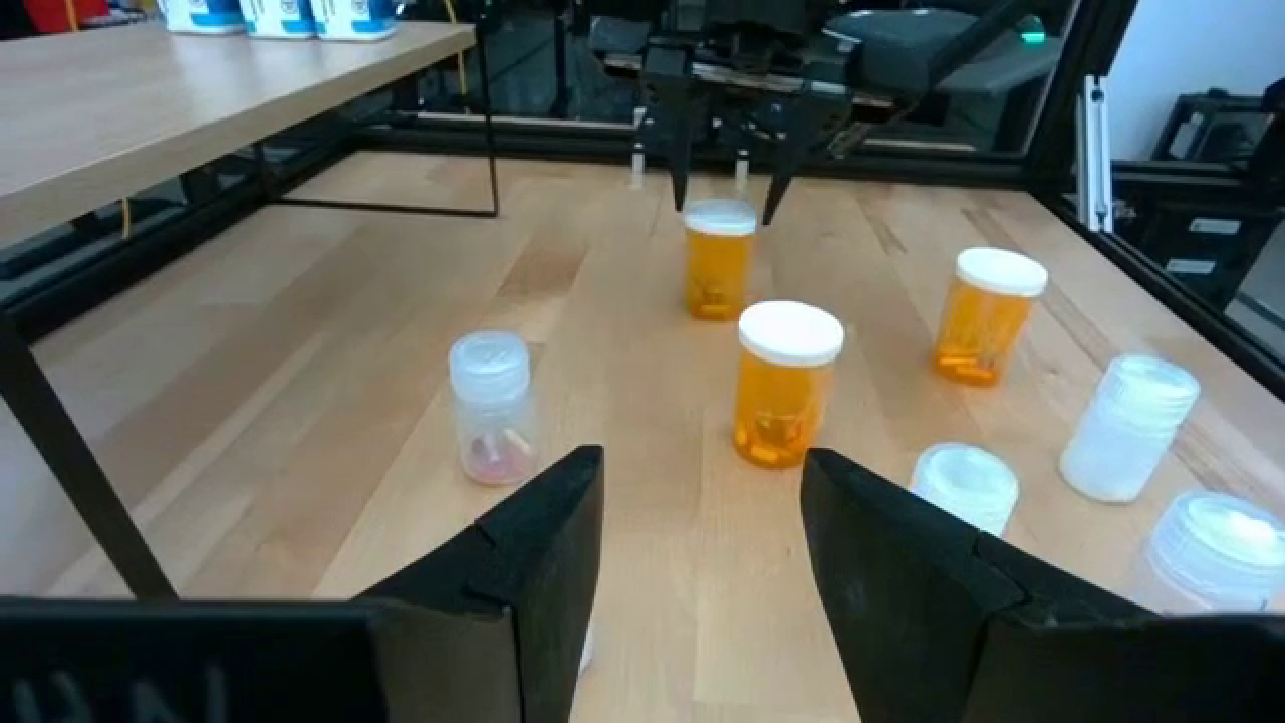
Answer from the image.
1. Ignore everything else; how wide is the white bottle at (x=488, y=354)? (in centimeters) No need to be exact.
3 cm
